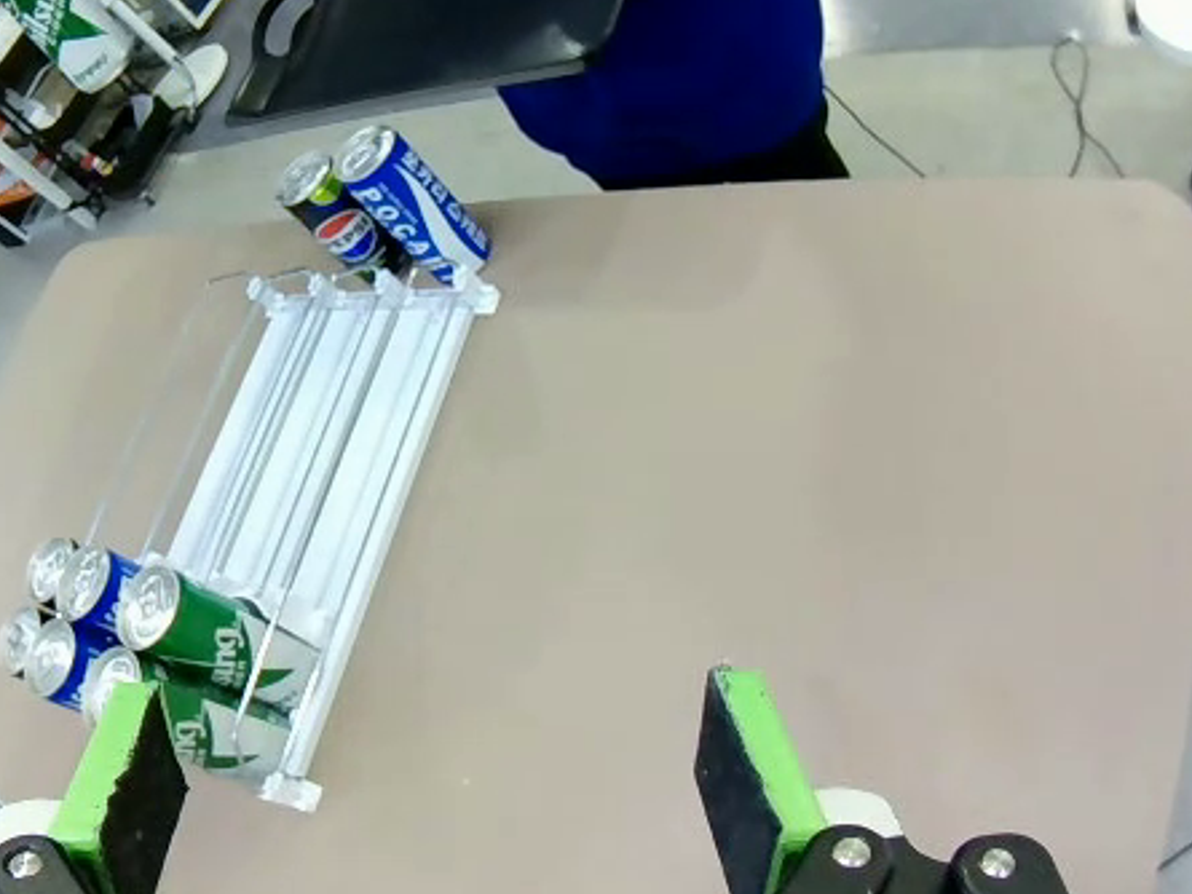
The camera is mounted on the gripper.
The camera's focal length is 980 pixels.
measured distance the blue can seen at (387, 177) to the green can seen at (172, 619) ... 32.2 centimeters
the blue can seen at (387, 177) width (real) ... 5.1 centimeters
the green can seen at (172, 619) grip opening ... 5.4 centimeters
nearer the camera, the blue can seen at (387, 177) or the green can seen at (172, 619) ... The green can
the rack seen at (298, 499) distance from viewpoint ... 70.4 centimeters
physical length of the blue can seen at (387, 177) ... 13.2 centimeters
